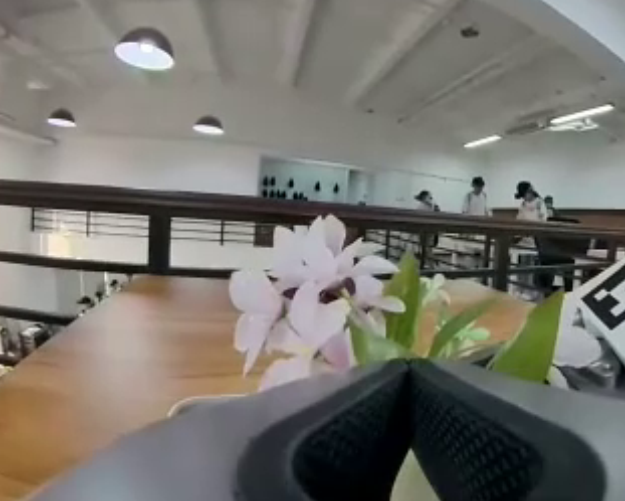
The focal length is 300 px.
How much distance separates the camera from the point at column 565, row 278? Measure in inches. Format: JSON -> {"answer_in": 76}
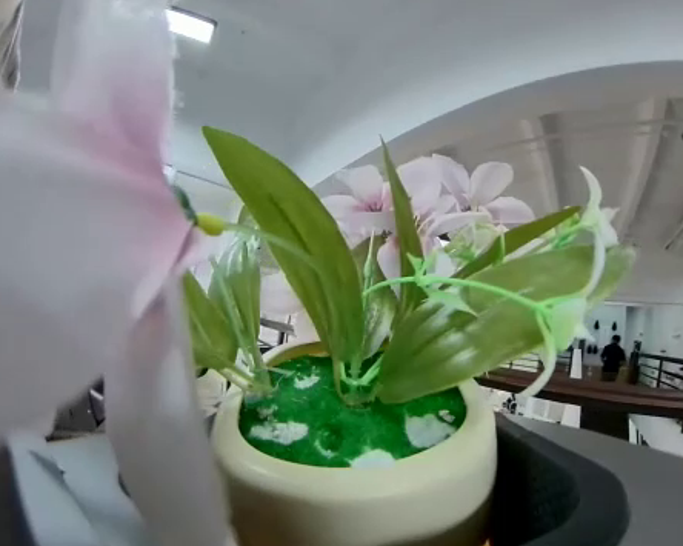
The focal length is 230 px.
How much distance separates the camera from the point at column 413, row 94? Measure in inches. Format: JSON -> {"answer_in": 48}
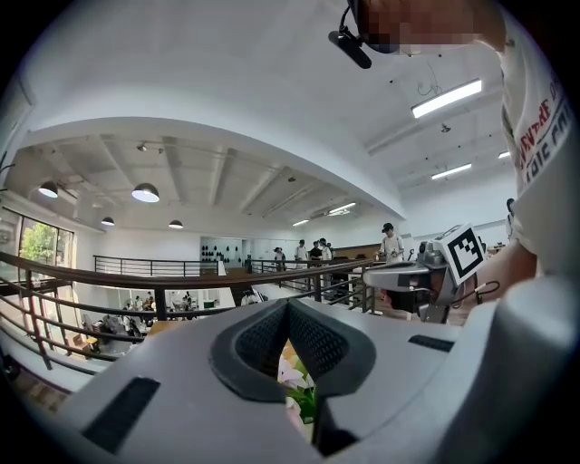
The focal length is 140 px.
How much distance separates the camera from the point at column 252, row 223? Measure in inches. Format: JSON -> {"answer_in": 249}
